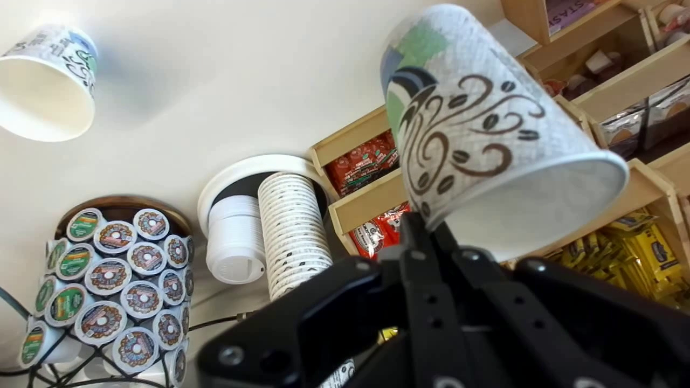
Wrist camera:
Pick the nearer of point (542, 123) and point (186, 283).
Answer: point (542, 123)
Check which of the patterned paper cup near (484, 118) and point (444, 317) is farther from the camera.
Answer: the patterned paper cup near (484, 118)
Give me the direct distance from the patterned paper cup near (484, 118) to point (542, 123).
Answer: about 1.8 centimeters
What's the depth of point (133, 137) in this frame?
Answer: about 52.9 centimeters
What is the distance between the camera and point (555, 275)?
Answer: about 11.5 centimeters
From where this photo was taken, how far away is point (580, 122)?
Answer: about 46.8 centimeters
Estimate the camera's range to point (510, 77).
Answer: about 14.9 centimeters
